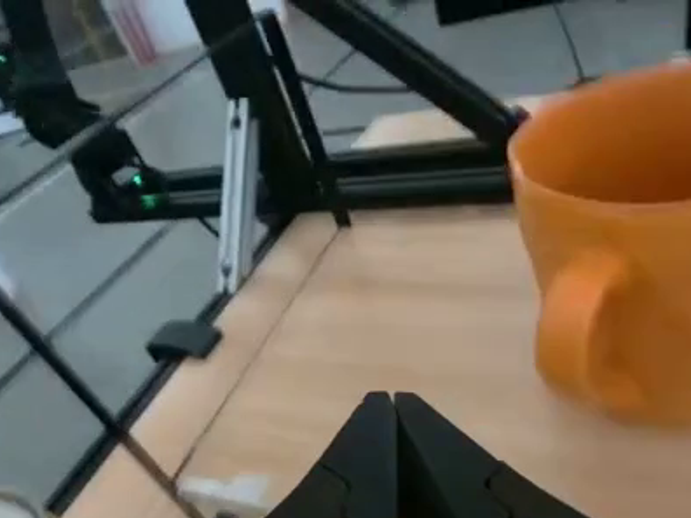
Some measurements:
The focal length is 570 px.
in-plane offset from the gripper's centerline to the orange mug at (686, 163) - right by 0.101 metres, up by 0.039 metres
fingertips to the orange mug along approach axis - 0.095 metres
